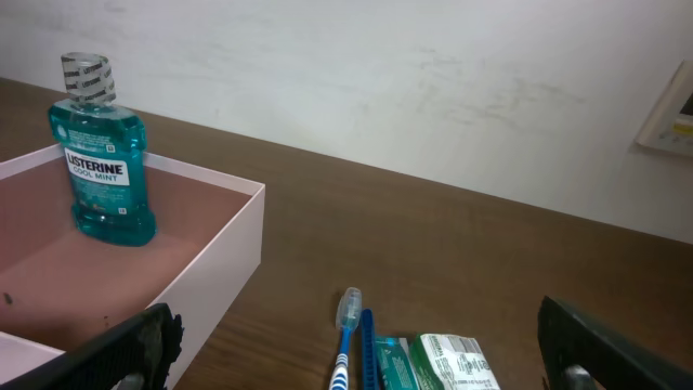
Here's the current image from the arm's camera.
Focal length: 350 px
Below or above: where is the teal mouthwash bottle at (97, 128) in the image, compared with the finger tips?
above

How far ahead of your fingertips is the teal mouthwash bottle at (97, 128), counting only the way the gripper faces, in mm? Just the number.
207

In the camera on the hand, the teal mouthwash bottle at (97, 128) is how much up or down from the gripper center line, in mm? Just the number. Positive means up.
+2

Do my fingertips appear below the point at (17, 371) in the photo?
no

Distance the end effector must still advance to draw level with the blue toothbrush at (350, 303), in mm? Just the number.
170

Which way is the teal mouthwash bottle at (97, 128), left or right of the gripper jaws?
left

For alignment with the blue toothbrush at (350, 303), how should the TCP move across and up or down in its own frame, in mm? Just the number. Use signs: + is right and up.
+5, -145

